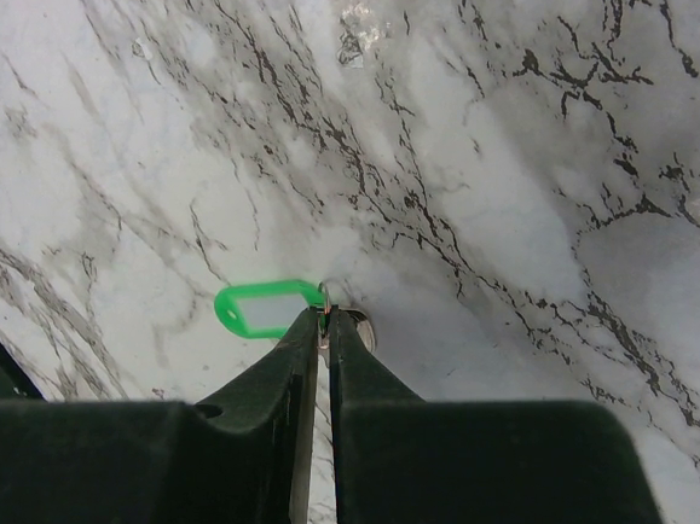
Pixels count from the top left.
**Give the depth of the point at x=238, y=192 relative to the camera. I need it in mm.**
151

**Which is more close to camera, the point at x=191, y=182 or the point at x=562, y=34?**
point at x=562, y=34

**From the camera, how far is the point at x=294, y=71? I need it in mm.**
126

**Estimate how far the point at x=67, y=46 lies from the point at x=524, y=378 in the physical scene. I need it in mm.**
179

**What's the z-distance of the point at x=67, y=46 from the camera? I need it in mm.**
152

**For my depth test, please say which of the point at x=524, y=378 and the point at x=574, y=152 is the farther object.**
point at x=524, y=378

